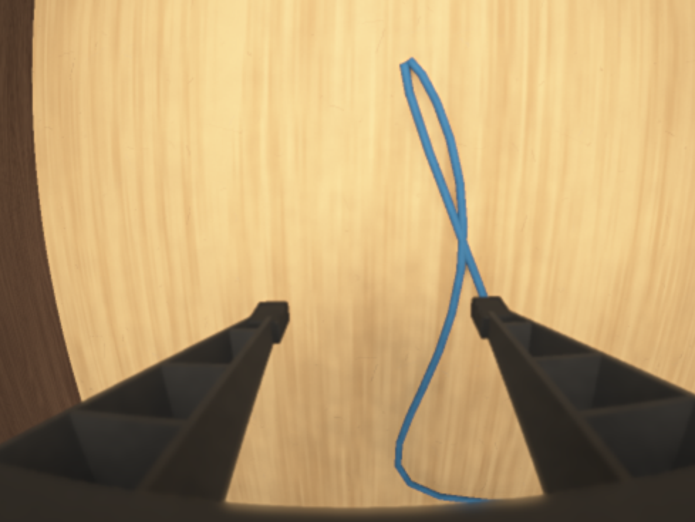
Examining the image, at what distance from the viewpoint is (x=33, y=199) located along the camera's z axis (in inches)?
35.32

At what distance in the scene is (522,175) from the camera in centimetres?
19.5

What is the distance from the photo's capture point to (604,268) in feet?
0.67

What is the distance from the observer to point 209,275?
22.5cm

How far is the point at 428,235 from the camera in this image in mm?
208

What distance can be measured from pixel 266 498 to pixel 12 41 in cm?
108.6

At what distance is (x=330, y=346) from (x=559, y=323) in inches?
4.48

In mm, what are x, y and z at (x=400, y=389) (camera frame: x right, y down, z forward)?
(26, 65, 233)

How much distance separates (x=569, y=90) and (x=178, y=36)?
178 mm

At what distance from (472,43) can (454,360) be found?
0.15 meters

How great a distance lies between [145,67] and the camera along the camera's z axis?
198 millimetres

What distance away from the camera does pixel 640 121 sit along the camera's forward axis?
0.18 meters

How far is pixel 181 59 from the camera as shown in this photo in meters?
0.20

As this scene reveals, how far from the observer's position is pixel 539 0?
0.561ft

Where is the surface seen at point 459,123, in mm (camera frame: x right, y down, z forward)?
(47, -59, 192)

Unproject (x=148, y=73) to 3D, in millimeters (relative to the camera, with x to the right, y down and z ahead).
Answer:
(-95, -88, 198)
